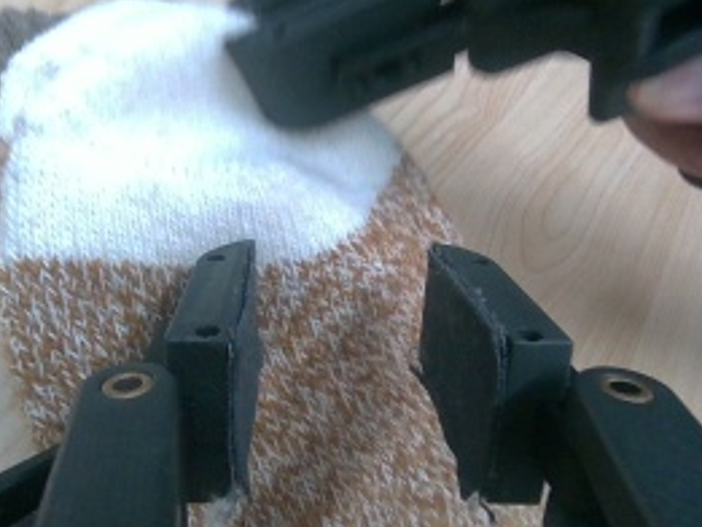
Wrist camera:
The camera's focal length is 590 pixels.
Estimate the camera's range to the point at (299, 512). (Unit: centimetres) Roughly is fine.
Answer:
approximately 11 centimetres
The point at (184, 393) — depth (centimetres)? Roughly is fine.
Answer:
approximately 7 centimetres
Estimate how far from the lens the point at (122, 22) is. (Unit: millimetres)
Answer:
approximately 116 millimetres
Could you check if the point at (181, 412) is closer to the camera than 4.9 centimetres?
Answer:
no
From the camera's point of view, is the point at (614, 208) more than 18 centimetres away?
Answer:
yes
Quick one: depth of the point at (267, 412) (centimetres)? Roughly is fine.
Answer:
approximately 11 centimetres
